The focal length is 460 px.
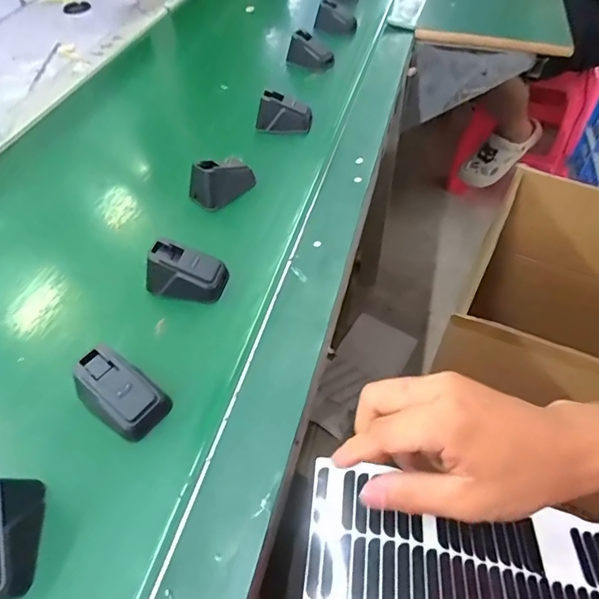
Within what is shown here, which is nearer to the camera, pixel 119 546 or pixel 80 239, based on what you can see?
pixel 119 546

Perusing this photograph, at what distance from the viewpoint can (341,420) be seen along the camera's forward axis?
108.3 cm

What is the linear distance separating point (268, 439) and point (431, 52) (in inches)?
28.72

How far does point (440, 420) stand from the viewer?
9.61 inches

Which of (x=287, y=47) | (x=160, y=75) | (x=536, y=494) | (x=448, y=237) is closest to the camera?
(x=536, y=494)

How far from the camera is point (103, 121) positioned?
3.541 ft

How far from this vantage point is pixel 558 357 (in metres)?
0.551

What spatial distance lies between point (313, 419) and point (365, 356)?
208 mm

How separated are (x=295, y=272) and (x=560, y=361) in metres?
0.358

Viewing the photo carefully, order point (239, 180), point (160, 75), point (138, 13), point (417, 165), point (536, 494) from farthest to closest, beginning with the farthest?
point (417, 165)
point (160, 75)
point (138, 13)
point (239, 180)
point (536, 494)

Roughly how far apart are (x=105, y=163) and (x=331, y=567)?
111.4 cm

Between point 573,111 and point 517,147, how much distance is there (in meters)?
0.164

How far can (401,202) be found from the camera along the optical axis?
52.82 inches

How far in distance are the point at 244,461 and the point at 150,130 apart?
1005 mm

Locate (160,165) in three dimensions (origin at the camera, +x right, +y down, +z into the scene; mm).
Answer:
(-356, -343, 1173)

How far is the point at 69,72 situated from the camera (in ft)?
2.262

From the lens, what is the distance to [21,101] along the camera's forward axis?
64.4 cm

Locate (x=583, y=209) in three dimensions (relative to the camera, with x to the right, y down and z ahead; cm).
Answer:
(45.4, -14.4, 73.1)

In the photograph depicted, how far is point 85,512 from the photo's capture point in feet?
1.037

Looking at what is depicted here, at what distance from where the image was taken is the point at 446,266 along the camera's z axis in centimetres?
130.7

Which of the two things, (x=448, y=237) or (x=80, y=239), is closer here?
(x=80, y=239)

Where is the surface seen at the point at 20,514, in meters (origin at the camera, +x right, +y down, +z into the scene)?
(-0.172, 0.132, 0.282)

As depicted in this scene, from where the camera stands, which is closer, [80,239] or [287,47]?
[287,47]
